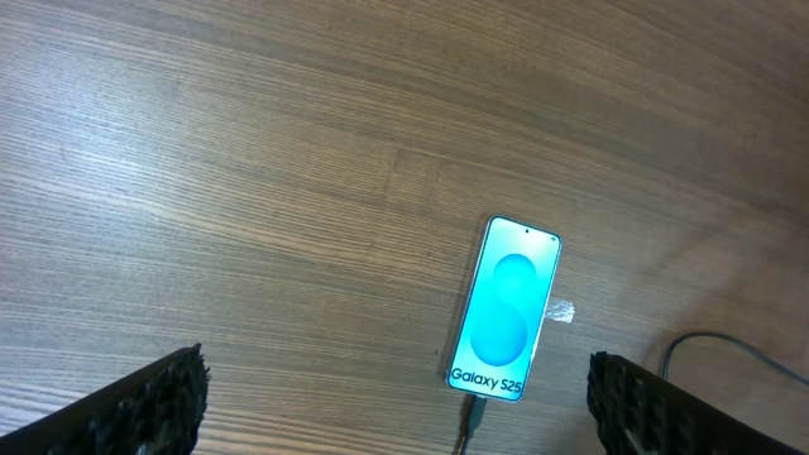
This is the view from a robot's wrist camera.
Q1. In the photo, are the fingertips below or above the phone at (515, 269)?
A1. below

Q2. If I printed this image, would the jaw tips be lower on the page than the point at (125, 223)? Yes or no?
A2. yes

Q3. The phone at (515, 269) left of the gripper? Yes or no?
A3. no

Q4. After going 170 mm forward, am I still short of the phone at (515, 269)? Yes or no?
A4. yes

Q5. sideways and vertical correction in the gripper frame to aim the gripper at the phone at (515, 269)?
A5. 92 mm right and 110 mm down

